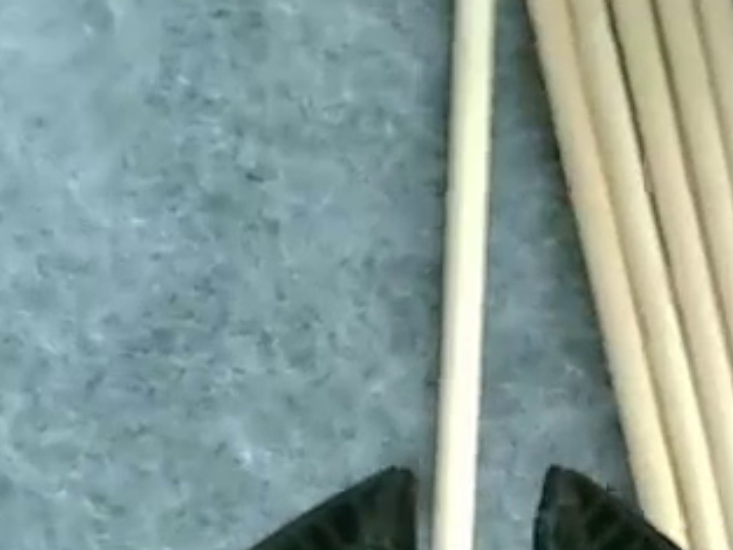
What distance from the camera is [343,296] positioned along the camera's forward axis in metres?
0.16

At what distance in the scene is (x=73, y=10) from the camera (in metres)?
0.16

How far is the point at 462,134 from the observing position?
0.516 ft

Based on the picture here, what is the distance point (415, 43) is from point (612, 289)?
0.05 metres

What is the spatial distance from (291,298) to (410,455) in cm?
3.0

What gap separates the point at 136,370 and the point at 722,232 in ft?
0.29

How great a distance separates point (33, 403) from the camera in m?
0.16

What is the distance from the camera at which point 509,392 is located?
158 mm

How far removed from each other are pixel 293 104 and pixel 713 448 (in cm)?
8.2

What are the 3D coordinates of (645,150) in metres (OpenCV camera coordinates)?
(0.042, -0.019, 0.158)

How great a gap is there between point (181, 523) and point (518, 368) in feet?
0.18

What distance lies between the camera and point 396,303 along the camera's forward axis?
0.16m

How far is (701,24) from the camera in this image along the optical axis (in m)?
0.16

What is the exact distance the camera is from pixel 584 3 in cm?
15.8

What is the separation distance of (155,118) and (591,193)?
0.07 meters

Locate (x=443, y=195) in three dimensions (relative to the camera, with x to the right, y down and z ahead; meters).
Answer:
(0.012, -0.012, 0.161)

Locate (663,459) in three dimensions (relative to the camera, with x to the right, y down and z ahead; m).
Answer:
(0.045, 0.028, 0.155)

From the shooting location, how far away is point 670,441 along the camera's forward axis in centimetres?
15.5
